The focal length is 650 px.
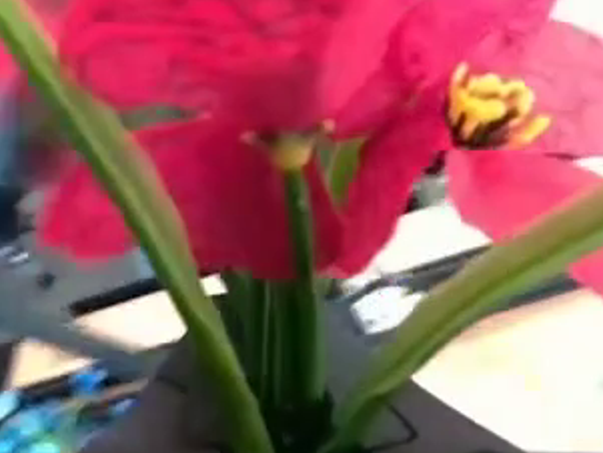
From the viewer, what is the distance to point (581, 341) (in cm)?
58.9

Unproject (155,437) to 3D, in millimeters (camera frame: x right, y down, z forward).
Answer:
(-14, 20, 61)

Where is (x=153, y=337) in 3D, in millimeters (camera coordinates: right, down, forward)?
(-164, 123, 704)

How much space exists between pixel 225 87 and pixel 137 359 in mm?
622

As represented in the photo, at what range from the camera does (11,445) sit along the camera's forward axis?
1.867 feet

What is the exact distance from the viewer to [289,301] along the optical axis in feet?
0.284

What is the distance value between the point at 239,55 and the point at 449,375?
0.546 metres

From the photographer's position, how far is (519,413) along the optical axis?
54.0cm

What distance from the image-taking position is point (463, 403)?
0.557 meters

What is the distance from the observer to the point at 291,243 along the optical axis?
3.30 inches

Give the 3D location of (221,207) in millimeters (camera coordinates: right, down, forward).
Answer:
(-10, -2, 81)

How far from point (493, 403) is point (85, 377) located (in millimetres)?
384

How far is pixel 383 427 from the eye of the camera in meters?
0.067

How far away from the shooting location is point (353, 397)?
0.073 m

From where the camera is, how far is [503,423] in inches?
21.06
